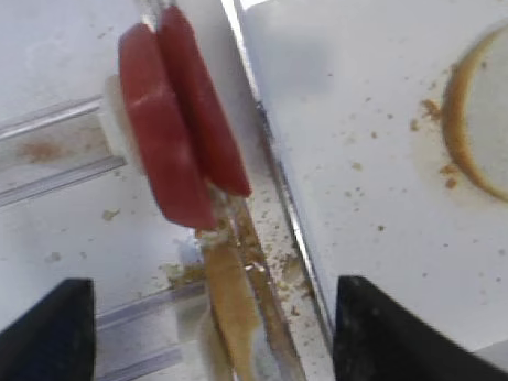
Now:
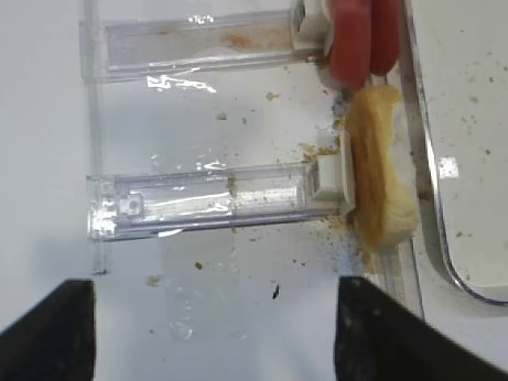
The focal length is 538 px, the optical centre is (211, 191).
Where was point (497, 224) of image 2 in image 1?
hidden
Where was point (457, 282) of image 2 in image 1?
out of view
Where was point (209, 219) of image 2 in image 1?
out of view
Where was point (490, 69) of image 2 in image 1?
[372, 121]
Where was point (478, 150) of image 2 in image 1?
[370, 228]
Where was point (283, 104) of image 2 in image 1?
[126, 223]
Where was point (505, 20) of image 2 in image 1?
[384, 46]
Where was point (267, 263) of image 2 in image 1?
out of view
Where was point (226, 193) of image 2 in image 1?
hidden
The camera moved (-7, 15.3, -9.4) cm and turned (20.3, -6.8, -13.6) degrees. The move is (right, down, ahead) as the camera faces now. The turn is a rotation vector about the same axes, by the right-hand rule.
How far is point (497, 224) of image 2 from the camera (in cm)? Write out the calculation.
In image 1: hidden, so can't triangulate
Depth ~ 31.7 cm
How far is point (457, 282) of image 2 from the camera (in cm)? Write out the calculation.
In image 1: out of view, so can't triangulate
Depth ~ 28.8 cm
